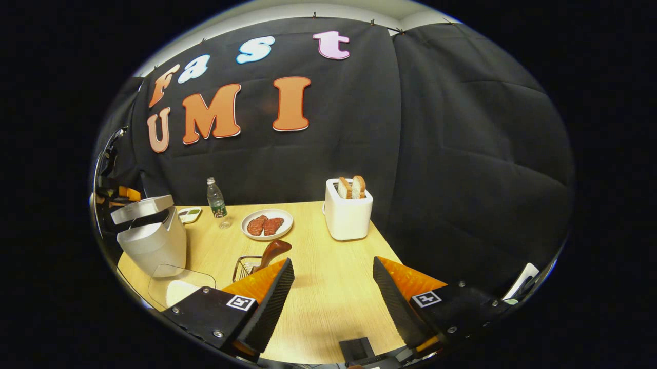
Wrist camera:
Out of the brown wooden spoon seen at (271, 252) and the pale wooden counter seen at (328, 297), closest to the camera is the brown wooden spoon.
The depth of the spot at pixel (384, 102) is 65.7 centimeters.
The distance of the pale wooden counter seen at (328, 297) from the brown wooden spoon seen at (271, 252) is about 17.9 centimeters.
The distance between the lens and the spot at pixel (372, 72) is 58.7 centimeters.
